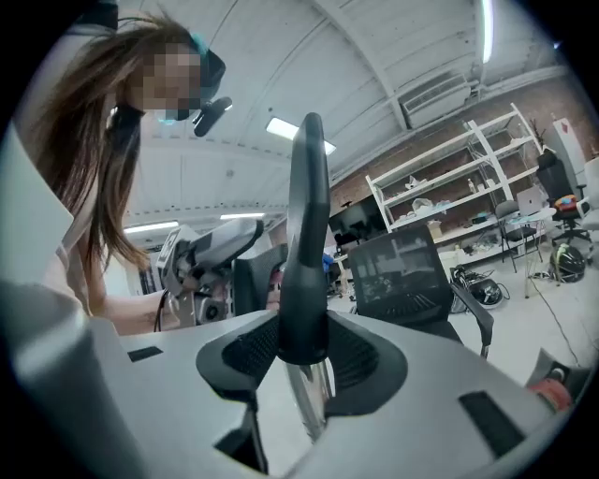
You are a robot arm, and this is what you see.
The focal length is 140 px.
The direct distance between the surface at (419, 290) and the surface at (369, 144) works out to three hundred fifty-two centimetres.
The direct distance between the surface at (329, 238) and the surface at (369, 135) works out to two hundred seventy-eight centimetres.
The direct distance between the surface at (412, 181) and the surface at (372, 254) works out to two hundred twenty-eight centimetres.
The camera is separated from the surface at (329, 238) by four hundred five centimetres.
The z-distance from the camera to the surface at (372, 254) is eighty centimetres.
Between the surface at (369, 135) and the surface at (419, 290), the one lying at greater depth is the surface at (369, 135).
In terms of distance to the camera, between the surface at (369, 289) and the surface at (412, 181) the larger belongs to the surface at (412, 181).
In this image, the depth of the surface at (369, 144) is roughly two hundred seventy-eight centimetres.
